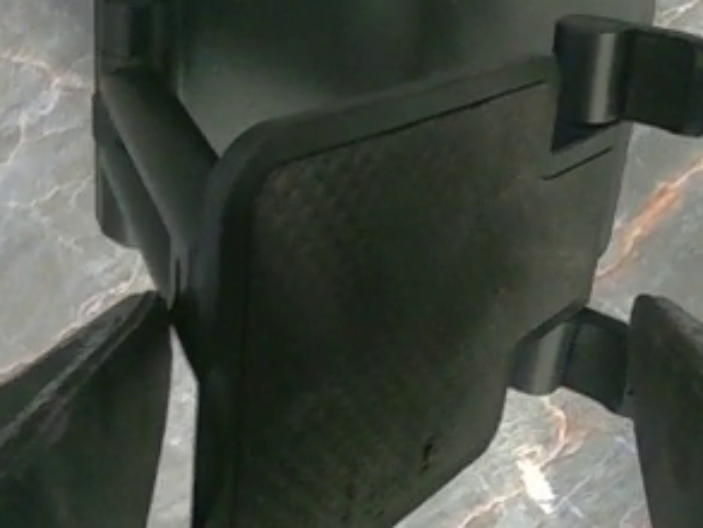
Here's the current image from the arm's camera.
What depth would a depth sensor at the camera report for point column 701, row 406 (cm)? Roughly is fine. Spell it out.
Eleven centimetres

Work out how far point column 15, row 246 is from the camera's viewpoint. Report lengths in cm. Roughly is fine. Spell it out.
Twenty-four centimetres

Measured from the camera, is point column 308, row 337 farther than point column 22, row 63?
No

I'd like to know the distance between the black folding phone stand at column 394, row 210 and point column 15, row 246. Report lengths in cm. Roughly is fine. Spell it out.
Thirteen centimetres

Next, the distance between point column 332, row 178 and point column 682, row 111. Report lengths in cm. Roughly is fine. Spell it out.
Eight centimetres

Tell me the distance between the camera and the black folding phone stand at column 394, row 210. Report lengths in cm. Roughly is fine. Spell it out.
Thirteen centimetres

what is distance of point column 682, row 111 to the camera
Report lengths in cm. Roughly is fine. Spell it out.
Seventeen centimetres

